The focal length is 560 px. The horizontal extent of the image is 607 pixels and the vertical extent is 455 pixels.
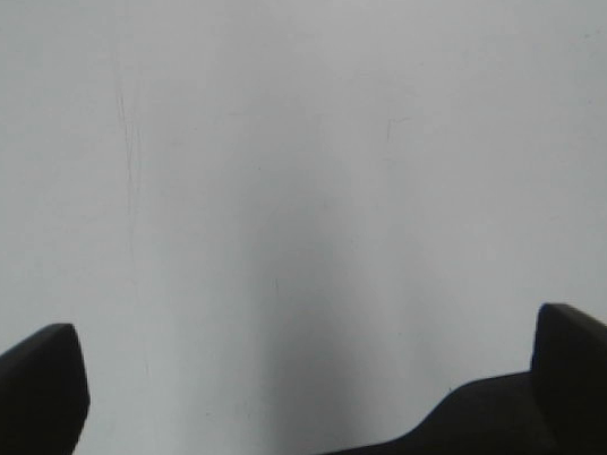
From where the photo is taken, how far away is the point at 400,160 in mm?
370

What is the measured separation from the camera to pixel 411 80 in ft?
1.26

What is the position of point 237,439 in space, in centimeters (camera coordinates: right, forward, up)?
(-3.7, 32.0, -12.0)

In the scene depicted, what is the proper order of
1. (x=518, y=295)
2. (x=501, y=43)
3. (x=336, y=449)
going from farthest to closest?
1. (x=501, y=43)
2. (x=518, y=295)
3. (x=336, y=449)

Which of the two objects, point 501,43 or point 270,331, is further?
point 501,43

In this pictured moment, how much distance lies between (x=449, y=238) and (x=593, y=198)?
103mm

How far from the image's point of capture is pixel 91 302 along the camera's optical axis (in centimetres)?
33.5

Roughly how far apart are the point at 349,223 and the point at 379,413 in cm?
11.6

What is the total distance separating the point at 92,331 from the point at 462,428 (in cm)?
22.4

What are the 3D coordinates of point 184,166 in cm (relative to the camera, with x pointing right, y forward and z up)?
(-7.7, 36.0, 3.9)

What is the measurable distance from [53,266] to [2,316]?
38mm

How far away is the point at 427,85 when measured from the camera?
0.38 meters

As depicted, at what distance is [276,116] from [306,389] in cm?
17.6

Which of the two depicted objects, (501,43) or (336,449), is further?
(501,43)

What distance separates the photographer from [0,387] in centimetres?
9.3

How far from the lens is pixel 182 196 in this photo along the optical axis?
355 millimetres

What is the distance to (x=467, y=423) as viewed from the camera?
331mm

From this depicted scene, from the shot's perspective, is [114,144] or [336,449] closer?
[336,449]

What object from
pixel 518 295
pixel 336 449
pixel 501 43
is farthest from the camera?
pixel 501 43

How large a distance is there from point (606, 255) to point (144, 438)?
304 millimetres

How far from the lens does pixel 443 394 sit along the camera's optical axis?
333 mm

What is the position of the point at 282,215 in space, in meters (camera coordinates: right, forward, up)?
(-0.013, 0.356, 0.008)

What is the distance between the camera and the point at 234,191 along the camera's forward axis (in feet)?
1.17
